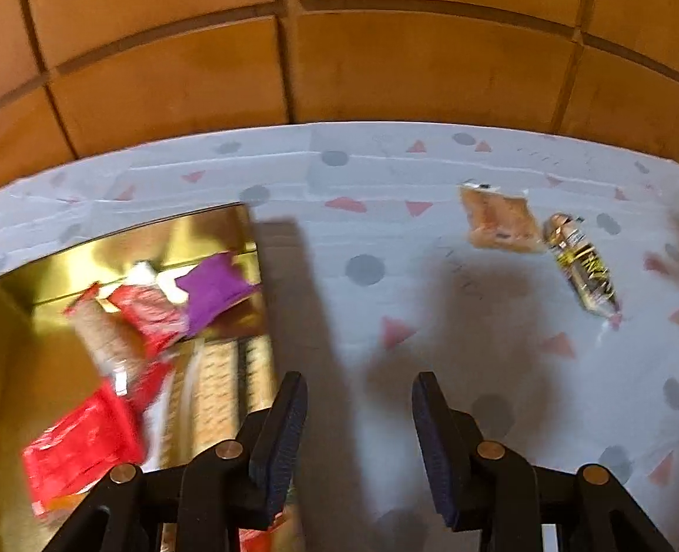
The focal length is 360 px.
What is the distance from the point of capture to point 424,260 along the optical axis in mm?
285

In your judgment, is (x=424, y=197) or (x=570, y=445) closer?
(x=570, y=445)

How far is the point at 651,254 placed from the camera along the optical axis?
0.937 ft

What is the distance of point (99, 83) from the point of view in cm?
38.0

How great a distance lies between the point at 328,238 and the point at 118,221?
0.229 m

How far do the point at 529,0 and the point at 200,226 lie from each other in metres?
0.459

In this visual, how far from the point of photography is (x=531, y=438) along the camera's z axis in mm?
188

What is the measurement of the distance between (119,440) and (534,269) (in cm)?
33.6

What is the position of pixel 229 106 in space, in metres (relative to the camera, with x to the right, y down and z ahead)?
(-0.152, -0.231, 0.438)

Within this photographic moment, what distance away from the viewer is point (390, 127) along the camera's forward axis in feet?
1.395

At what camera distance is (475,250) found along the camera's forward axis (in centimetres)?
29.1

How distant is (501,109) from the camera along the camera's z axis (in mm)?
436

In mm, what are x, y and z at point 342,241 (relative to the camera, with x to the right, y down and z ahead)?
(2, -28, 299)

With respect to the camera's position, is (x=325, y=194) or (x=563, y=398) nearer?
(x=563, y=398)

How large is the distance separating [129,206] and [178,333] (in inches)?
8.14

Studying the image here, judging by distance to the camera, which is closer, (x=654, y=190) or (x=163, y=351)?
(x=163, y=351)

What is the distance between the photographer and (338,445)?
0.195 metres

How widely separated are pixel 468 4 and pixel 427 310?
37.5 centimetres

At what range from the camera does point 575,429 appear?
187 mm

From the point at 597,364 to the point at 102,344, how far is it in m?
0.357

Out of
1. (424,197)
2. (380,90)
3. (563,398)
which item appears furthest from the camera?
(380,90)

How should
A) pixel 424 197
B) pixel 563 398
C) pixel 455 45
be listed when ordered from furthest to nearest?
pixel 455 45 → pixel 424 197 → pixel 563 398

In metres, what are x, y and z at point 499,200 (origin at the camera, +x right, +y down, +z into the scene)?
(0.148, -0.071, 0.307)
